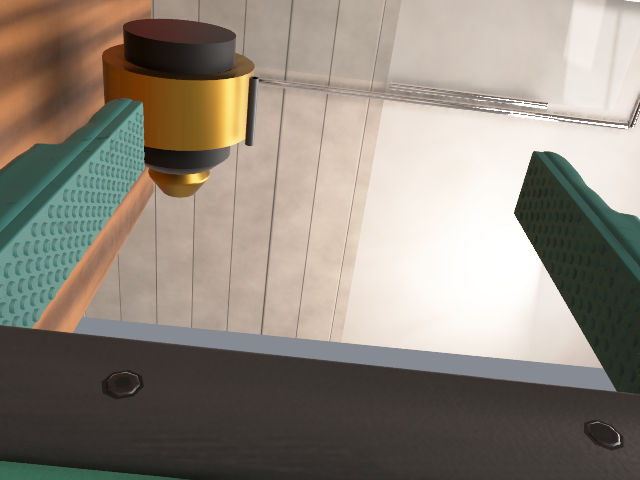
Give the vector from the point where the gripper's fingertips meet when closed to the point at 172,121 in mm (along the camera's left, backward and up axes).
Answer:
(94, -160, 44)

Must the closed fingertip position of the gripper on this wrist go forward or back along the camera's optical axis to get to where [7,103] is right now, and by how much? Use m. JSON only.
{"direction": "forward", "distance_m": 0.129}

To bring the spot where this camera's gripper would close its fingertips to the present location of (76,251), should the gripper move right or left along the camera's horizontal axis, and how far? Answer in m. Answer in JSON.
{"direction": "left", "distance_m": 0.066}

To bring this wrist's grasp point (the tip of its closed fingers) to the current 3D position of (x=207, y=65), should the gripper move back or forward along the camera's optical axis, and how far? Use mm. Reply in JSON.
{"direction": "forward", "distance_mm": 164}

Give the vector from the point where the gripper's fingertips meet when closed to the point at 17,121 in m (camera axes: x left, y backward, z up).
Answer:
(0.179, -0.143, 0.041)

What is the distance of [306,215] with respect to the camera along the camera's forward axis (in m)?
2.36

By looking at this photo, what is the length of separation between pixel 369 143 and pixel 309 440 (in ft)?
7.17

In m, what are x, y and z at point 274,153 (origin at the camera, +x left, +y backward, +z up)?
(0.167, -2.233, 0.317)

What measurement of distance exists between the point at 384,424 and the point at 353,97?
6.976ft

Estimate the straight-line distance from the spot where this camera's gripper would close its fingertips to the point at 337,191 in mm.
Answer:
2108

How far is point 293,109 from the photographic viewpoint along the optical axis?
7.061 feet

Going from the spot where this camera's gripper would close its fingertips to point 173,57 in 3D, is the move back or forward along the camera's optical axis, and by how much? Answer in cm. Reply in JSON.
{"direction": "forward", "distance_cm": 15.4}

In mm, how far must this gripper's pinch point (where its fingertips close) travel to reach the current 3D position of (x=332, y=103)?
1987

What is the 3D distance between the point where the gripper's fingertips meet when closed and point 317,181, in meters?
2.09

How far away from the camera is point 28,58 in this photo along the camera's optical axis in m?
0.35

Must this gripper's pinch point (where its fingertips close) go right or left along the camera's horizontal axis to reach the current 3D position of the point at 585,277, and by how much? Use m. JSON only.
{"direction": "right", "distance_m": 0.063}

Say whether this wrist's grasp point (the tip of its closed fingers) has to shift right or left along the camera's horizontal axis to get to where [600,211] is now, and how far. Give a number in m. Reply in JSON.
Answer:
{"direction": "right", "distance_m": 0.070}

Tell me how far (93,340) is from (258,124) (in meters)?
2.15

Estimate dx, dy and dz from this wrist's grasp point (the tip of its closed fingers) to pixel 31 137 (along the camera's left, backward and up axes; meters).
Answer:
(0.181, -0.164, 0.035)

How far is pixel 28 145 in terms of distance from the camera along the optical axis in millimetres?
368
